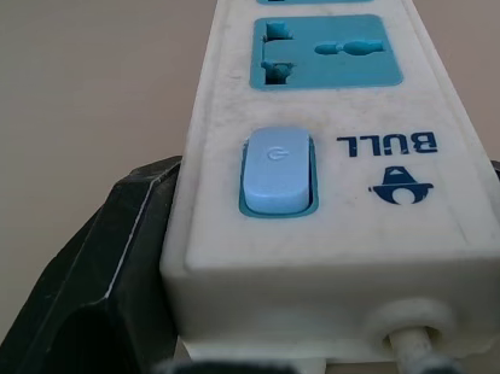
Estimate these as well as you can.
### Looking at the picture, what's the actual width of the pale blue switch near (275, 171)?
Something like 0.5 in.

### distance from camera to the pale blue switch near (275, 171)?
Maybe 3.0 in.

